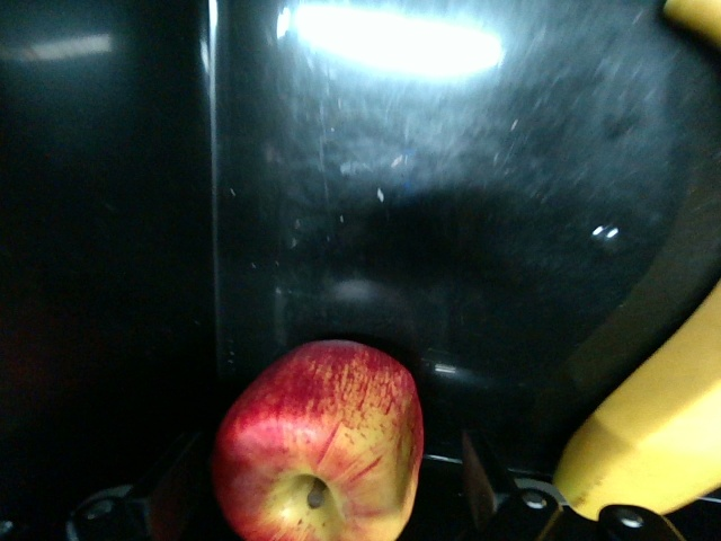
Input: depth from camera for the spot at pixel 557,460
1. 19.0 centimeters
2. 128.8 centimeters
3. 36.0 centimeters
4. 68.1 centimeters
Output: 1. 19.0 centimeters
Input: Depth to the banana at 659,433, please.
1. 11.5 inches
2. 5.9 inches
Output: 2. 5.9 inches
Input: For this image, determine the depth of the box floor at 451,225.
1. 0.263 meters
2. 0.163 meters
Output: 2. 0.163 meters
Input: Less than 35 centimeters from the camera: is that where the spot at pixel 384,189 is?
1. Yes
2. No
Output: 1. Yes
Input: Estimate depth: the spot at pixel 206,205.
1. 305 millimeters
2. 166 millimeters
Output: 2. 166 millimeters
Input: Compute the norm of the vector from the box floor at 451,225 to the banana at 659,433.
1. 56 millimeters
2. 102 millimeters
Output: 2. 102 millimeters
